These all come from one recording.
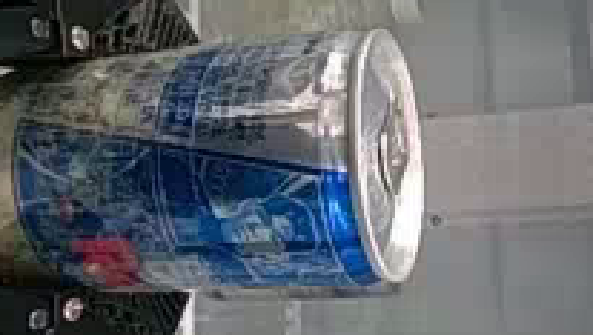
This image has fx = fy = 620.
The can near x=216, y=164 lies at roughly 115 mm from the camera.
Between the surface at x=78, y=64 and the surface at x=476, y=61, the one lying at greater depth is the surface at x=476, y=61.
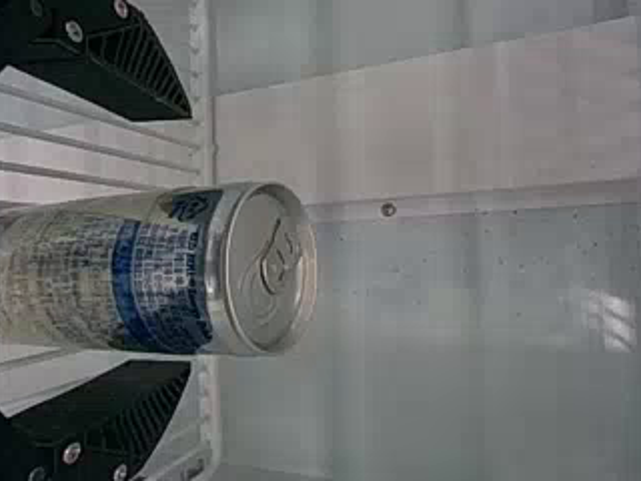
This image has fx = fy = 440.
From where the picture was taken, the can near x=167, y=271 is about 116 mm away.
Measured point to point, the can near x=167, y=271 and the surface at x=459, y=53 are 213 mm apart.
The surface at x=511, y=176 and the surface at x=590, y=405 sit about 135 mm from each other.
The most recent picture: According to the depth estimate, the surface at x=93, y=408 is 128 mm from the camera.
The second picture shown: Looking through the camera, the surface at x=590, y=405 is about 233 mm away.
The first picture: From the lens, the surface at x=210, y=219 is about 117 mm away.
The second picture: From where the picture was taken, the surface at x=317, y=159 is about 285 mm away.
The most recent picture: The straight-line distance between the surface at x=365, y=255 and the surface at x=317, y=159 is 71 mm.
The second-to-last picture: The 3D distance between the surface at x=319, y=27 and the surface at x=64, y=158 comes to 318 mm.
